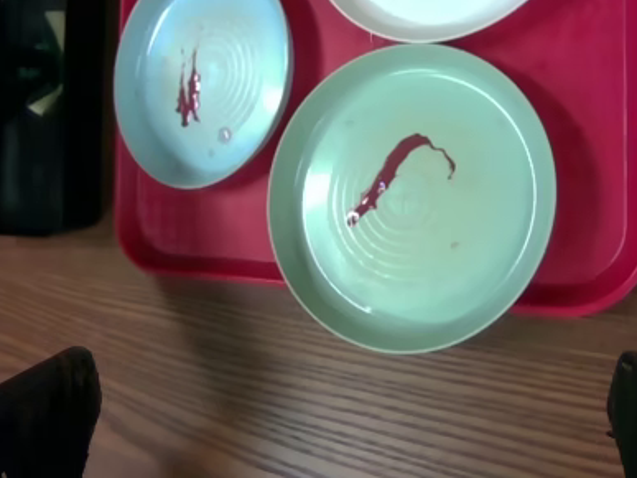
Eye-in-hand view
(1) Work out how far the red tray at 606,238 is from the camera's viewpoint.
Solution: ~290mm
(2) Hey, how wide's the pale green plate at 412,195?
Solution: ~181mm
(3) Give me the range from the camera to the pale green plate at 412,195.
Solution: ~333mm
